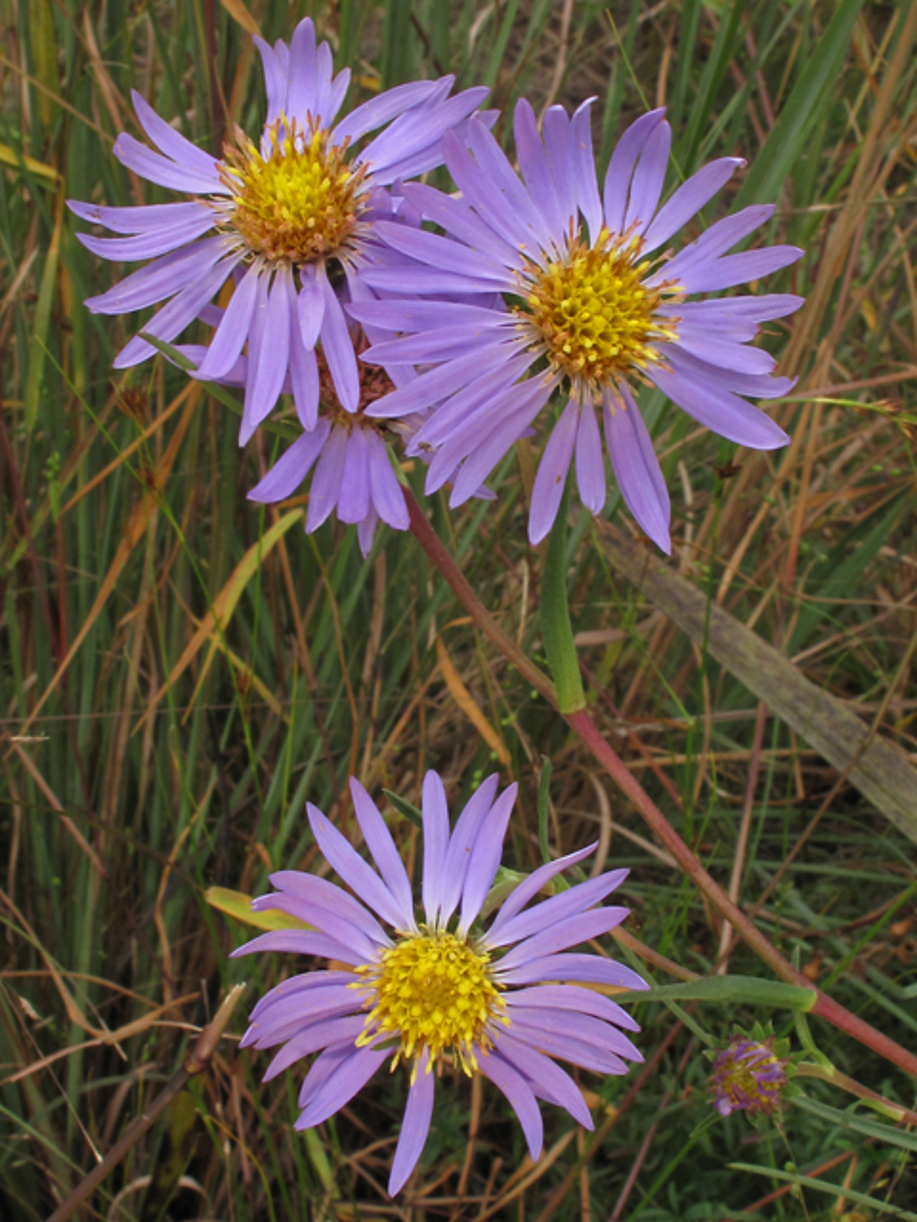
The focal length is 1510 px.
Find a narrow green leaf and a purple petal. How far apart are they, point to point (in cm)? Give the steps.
Narrow green leaf: at (560, 617), depth ≈ 13.2 cm
Purple petal: at (268, 352), depth ≈ 13.1 cm
Gap across the image ≈ 3.4 cm
Depth gap = 13.2 − 13.1 = 0.1 cm
Distance = √(gap across the image² + depth gap²) = √(3.4² + 0.1²) = 3.4 cm
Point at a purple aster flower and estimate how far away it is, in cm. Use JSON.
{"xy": [575, 310], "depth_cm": 13.8}
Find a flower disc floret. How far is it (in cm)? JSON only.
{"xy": [597, 312], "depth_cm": 13.7}
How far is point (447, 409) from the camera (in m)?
0.129
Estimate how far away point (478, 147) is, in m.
0.130
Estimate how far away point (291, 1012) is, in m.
0.140
